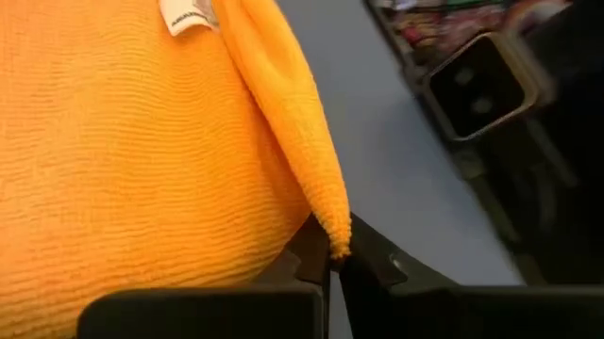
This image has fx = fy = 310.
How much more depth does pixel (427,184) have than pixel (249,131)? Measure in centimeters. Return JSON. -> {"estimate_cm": 5.0}
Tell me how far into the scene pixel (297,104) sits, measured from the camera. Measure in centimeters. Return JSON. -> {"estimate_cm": 11.6}
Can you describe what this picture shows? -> A black gripper is at the edge of a ribbed orange cloth lying on a grey surface, with a blurry dark object with a silvery frame off to the right.
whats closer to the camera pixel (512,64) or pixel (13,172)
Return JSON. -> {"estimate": "pixel (13,172)"}
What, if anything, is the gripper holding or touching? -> The gripper appears to be pinching the corner of an orange cloth.
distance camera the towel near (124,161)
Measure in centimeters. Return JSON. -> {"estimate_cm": 10.4}
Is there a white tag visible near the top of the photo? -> Yes, a small white tag shows at the top edge.
